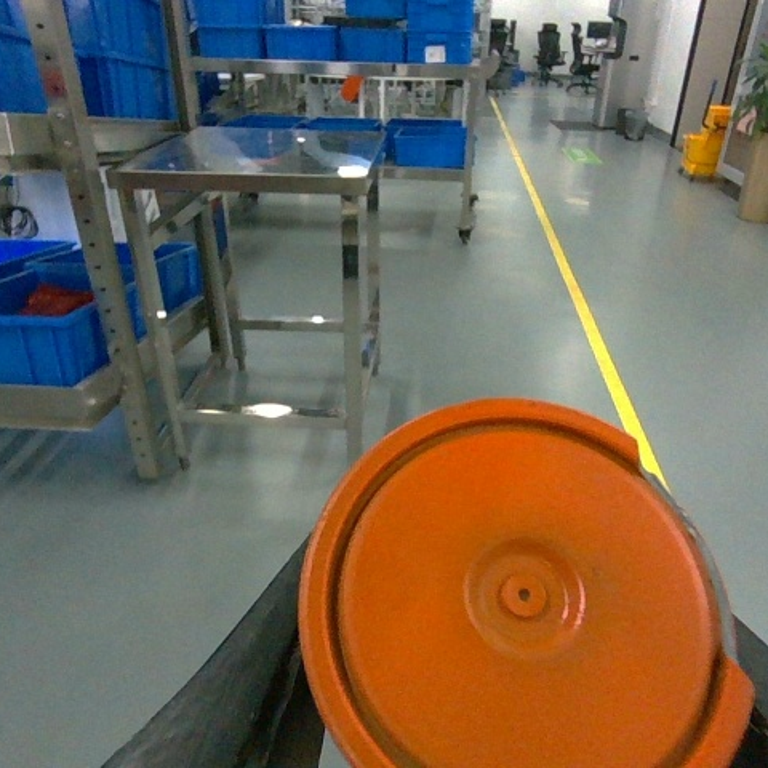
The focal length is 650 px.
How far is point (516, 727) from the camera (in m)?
0.063
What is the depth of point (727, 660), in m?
0.066
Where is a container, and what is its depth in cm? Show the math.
Location: (508, 588)
Edges: (301, 584), (720, 584)
Size in the image = 720 - 301 = 419 px
Physical size ≈ 4.6 cm
Depth = focal length * physical size / size in the image = 650 * 4.6 / 419 = 7.1 cm
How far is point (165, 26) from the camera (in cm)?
168.7
